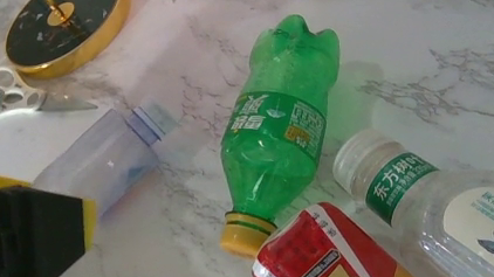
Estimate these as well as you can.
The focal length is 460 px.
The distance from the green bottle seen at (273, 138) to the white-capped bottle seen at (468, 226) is 10.8 centimeters.
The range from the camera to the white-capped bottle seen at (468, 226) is 19.9 centimeters.
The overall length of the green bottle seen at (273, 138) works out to 15.0 centimeters.
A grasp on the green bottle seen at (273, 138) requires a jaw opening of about 5.8 centimeters.
